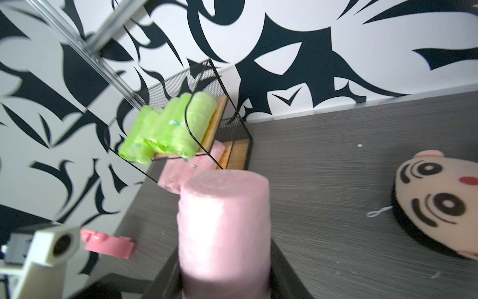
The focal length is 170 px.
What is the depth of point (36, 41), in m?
0.50
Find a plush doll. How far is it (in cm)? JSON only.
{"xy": [425, 211], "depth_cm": 19.5}
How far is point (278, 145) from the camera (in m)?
0.46
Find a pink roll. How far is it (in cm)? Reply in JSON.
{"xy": [224, 207], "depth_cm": 6.2}
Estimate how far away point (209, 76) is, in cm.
52.6
